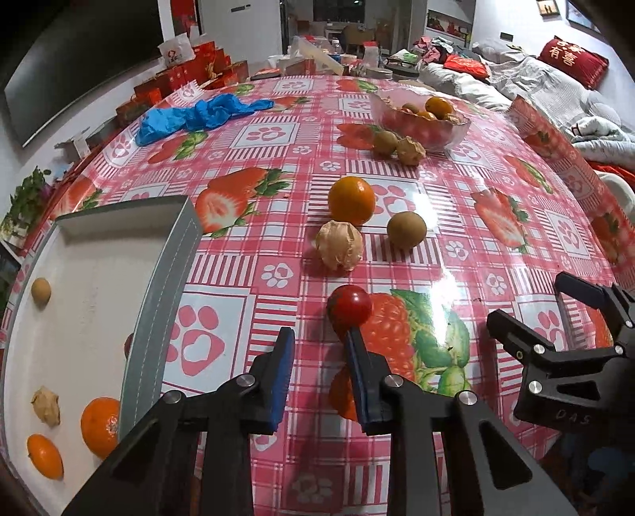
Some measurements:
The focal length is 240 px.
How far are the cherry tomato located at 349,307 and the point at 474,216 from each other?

approximately 15.7 cm

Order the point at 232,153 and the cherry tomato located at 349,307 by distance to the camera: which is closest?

the cherry tomato located at 349,307

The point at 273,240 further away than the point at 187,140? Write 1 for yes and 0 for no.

0

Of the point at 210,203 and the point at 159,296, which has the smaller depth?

the point at 159,296

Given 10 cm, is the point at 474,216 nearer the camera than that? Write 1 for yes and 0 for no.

0

